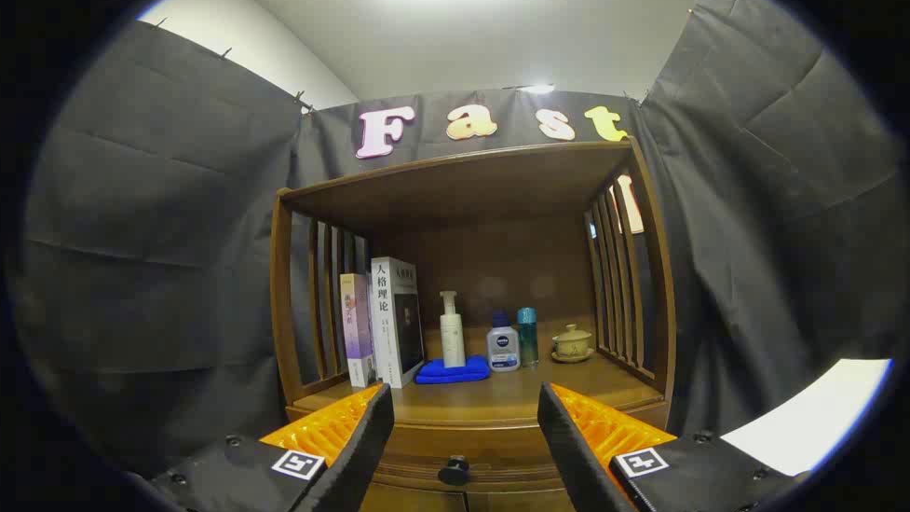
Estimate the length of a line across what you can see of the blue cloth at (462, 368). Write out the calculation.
Actual span ≈ 12.6 cm
Endpoints: (418, 373), (488, 366)
Apparent span = √((488 − 418)² + (373 − 366)²) = 70 px
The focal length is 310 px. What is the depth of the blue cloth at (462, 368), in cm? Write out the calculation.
Distance from the camera = focal length × actual span ÷ apparent span = 310 × 12.6 ÷ 70 = 55.8 cm
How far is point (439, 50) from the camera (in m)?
1.979
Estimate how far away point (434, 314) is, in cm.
69.0
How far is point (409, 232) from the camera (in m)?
0.729
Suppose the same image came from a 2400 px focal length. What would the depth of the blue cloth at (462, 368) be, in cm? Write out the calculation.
Distance from the camera = focal length × actual span ÷ apparent span = 2400 × 12.6 ÷ 70 = 432.0 cm
